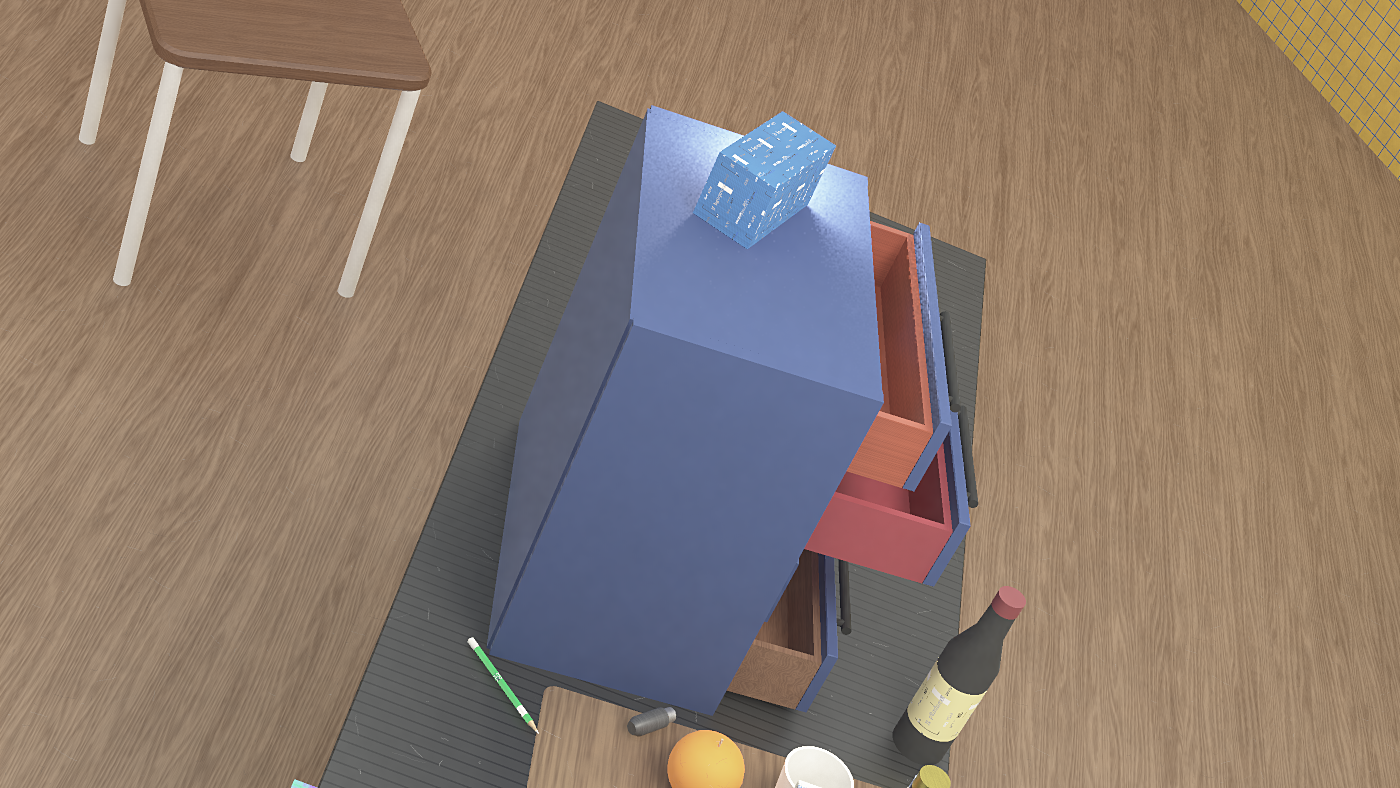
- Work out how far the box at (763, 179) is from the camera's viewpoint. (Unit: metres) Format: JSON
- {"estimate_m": 1.97}
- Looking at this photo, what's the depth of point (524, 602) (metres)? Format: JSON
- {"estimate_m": 2.07}
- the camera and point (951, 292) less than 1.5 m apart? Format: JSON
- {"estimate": false}
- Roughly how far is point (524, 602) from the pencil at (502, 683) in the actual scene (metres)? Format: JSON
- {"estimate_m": 0.09}
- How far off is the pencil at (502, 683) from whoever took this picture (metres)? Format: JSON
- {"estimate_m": 2.08}
